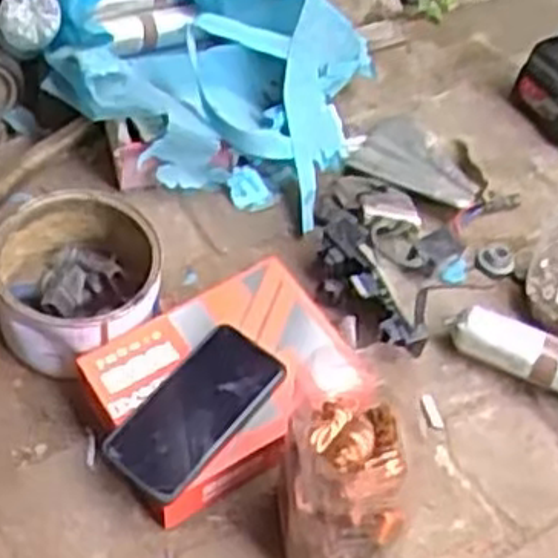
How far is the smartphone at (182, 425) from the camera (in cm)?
80.8
